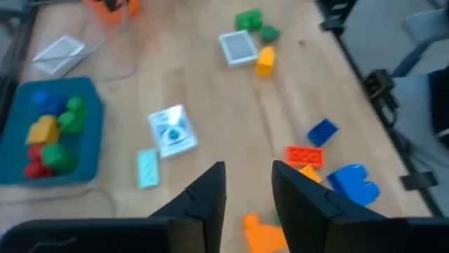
Vertical direction of the orange dotted foam die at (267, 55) from the orange toy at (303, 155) in the frame: up
Vertical direction in the photo, the orange dotted foam die to the blue brick at (325, 129): down.
To bring the blue brick at (325, 129) to the horizontal middle of the image, push it to the left.
With the camera unmoved, the horizontal direction the orange toy must move in to be centred is left.
